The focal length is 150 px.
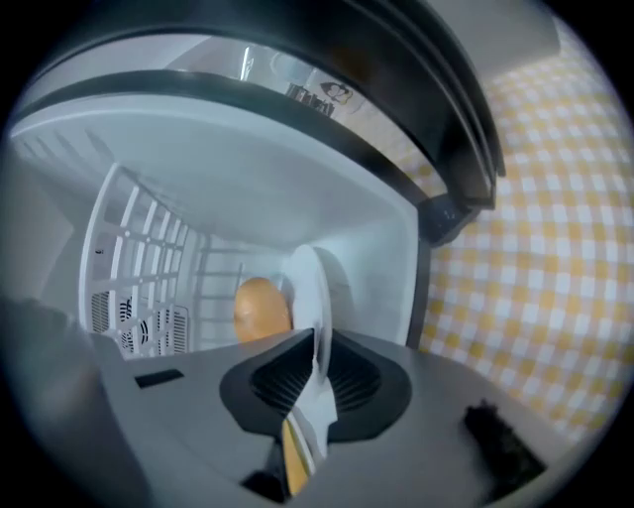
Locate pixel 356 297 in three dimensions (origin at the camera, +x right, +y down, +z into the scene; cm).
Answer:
(3.1, 3.5, 11.6)

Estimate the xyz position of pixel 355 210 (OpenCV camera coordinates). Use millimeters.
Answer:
(26, -30, 100)

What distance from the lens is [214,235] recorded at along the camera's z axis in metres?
0.205

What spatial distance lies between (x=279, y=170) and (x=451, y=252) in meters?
0.140

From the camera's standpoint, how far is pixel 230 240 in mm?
218

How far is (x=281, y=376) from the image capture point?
0.067 m

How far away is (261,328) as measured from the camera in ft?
0.440

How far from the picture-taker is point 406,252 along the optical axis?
3.46 inches

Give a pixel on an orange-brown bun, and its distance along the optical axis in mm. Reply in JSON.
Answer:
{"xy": [261, 310], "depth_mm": 137}

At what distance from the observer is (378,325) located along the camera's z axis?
94mm

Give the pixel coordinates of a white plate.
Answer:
(305, 289)

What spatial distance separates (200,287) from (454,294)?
30.9 centimetres

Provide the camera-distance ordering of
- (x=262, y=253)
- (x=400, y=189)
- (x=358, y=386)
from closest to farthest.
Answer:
1. (x=358, y=386)
2. (x=400, y=189)
3. (x=262, y=253)

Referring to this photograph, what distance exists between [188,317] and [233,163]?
0.245 meters

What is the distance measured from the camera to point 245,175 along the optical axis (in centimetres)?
7.5

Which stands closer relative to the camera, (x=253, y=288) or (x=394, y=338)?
(x=394, y=338)

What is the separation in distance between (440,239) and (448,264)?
0.022 meters

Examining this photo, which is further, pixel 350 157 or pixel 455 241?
pixel 455 241

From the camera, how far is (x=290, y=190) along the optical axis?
0.288 ft
